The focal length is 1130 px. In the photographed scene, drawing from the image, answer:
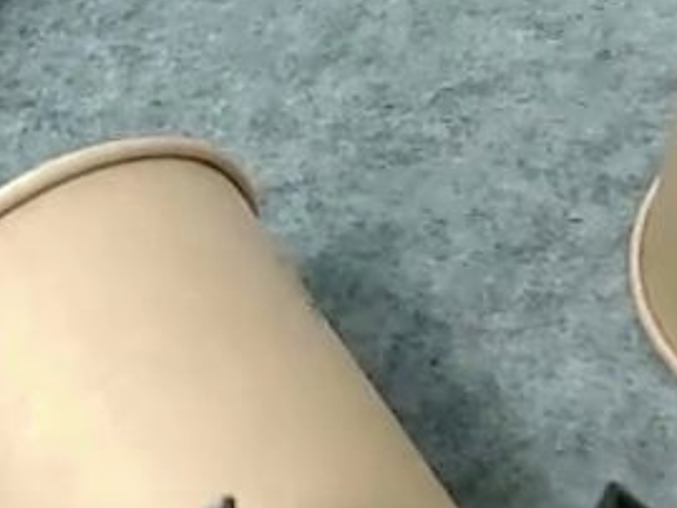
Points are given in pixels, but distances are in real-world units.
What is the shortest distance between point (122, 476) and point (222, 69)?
14.5 centimetres

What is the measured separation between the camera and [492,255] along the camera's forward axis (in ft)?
0.757

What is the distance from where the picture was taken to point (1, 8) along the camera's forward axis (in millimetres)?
304

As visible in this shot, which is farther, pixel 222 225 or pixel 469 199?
pixel 469 199

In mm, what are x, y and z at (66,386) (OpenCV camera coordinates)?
(-37, 18, 156)

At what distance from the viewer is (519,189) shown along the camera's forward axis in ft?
0.780

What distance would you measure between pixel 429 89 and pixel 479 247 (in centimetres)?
4.4

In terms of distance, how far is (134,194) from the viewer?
17.0 cm

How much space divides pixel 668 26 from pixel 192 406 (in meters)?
0.152

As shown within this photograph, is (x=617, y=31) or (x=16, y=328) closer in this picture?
(x=16, y=328)

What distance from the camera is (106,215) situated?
166 mm

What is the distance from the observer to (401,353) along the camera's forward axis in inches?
8.79

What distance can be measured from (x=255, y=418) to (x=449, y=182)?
0.102 m

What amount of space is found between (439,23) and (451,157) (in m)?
0.039

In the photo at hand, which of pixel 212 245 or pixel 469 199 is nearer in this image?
pixel 212 245

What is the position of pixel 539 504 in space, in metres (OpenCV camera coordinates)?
(0.036, 0.045, 0.201)

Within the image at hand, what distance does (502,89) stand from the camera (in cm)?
25.3

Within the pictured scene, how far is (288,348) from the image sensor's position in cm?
16.5

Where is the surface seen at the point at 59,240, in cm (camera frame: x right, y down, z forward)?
(-4.0, -0.2, 16.3)

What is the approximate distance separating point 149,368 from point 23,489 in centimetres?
2.4

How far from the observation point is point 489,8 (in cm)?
26.6
